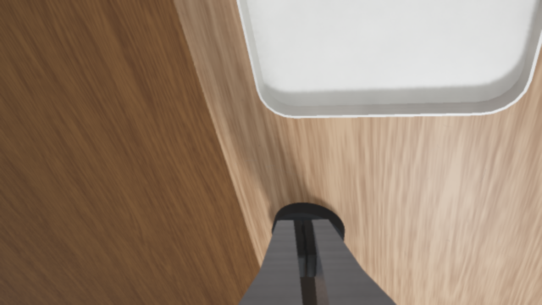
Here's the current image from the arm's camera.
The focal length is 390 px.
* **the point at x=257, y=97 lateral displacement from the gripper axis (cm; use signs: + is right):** -2.2
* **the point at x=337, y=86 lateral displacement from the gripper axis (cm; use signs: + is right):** 5.2
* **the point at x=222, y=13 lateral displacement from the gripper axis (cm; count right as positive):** -5.0
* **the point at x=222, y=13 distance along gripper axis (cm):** 26.2
